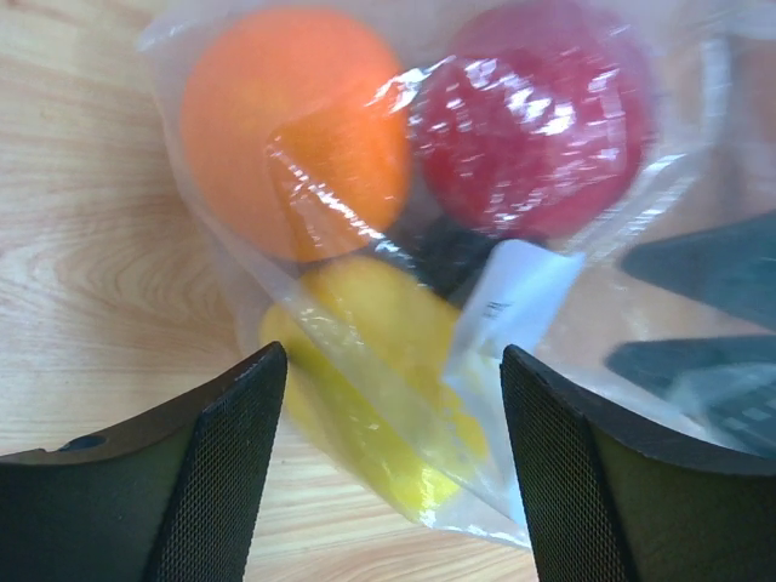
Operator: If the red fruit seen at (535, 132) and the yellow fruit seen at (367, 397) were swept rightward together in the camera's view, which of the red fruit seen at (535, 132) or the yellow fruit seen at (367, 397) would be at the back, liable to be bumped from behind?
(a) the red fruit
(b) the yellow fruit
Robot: b
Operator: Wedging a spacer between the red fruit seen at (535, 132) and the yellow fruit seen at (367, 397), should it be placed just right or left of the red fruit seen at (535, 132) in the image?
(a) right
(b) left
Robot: b
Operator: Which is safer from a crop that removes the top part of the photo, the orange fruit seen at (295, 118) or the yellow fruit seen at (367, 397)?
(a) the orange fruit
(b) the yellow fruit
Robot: b
